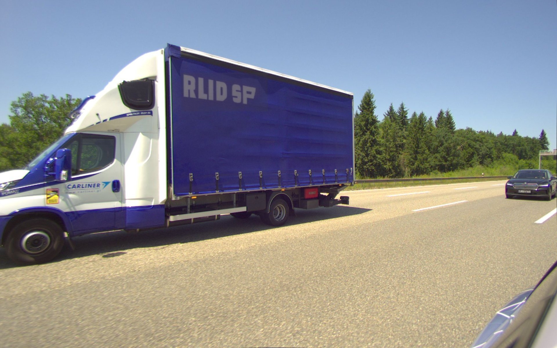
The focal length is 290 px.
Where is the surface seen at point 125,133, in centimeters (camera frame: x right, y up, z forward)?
(-287, 68, 554)

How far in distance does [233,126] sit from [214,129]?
518 mm

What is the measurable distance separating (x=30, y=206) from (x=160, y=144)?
2296 mm

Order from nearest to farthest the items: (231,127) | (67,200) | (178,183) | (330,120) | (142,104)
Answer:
(67,200) < (142,104) < (178,183) < (231,127) < (330,120)

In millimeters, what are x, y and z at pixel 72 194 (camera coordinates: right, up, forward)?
(-3457, -395, 4909)

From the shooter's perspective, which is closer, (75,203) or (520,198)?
(75,203)

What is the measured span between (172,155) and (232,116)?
159cm

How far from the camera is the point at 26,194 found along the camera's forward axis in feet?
15.9

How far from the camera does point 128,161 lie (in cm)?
553

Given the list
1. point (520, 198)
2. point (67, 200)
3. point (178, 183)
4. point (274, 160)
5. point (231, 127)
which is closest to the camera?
point (67, 200)

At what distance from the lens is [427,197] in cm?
1633

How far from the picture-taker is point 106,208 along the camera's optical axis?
5.19m

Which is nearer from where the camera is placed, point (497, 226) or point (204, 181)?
point (204, 181)

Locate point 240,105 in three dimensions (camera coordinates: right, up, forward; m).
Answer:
(-0.79, 1.48, 6.74)

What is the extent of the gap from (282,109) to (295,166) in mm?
1522

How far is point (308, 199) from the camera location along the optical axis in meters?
9.40

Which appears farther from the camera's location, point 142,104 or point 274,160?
point 274,160

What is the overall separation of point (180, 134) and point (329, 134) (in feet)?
15.4

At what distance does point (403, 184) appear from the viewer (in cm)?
2881

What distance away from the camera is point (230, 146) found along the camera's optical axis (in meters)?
6.55

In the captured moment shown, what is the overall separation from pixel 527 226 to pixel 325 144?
5.86 m

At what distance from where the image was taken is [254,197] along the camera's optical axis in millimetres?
7519

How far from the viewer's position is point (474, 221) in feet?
28.0
